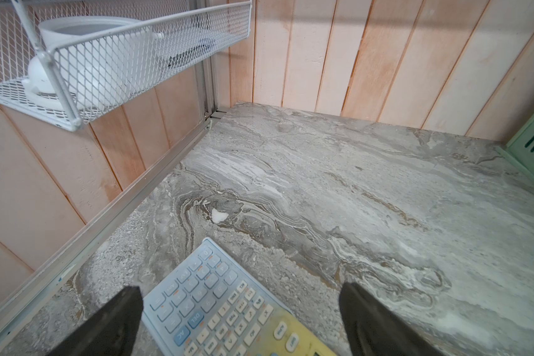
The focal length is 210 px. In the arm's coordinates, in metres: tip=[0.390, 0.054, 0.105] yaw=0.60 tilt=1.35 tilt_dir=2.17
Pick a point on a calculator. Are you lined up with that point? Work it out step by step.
Calculator: at (225, 308)
Spot straight below the gripper: (242, 345)
Offset right in the image: about -0.014 m
Offset up in the image: about 0.022 m
Image right, in the arm's axes = (cos(yaw), sin(yaw)) = (cos(0.60), sin(0.60)) = (0.825, 0.565)
Image up, in the arm's axes = (-sin(yaw), cos(yaw)) = (-0.565, 0.825)
Move = offset right * image right + offset up * image up = -0.014 * (0.825, 0.565) + 0.022 * (-0.565, 0.825) = (-0.024, 0.010) m
Goal = tip + move = (0.390, 0.054) + (-0.024, 0.010) = (0.366, 0.064) m
Distance to move = sqrt((-0.024)^2 + 0.010^2) = 0.026 m
Lined up (within 0.02 m)? 0.026 >= 0.02, so no
